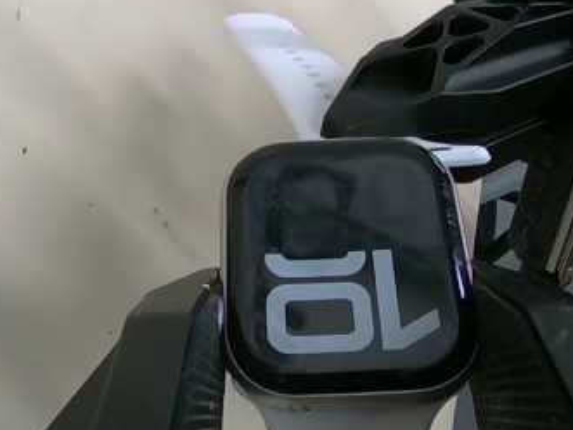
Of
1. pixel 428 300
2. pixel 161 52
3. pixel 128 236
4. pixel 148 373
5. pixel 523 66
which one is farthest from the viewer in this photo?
pixel 161 52

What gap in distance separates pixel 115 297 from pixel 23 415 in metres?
0.040

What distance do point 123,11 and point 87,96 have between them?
4.4 cm

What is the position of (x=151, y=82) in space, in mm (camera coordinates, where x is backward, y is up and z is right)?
(-224, 44, -45)

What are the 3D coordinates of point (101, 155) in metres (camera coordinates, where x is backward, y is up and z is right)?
(-0.195, 0.017, -0.053)

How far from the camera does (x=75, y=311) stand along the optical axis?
6.59 inches

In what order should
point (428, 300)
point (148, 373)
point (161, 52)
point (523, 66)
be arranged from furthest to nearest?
point (161, 52) → point (523, 66) → point (428, 300) → point (148, 373)

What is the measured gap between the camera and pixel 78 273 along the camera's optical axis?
0.173 meters

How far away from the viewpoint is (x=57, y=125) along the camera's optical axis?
0.616ft

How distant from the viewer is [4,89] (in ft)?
0.588

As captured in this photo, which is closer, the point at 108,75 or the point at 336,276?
the point at 336,276

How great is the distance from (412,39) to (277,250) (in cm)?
6.2

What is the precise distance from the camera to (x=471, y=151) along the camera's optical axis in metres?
0.125

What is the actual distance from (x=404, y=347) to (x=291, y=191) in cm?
2.8

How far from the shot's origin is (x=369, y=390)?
3.42 inches

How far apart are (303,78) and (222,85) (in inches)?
4.14

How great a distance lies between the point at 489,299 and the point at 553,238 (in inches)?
3.96

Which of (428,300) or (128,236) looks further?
(128,236)

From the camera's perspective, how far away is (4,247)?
6.30 inches

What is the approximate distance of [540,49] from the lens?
134mm

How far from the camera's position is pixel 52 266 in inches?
6.61

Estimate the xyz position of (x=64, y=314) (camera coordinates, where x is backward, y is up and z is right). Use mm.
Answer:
(-165, -24, -54)

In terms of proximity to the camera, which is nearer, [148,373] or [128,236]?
[148,373]
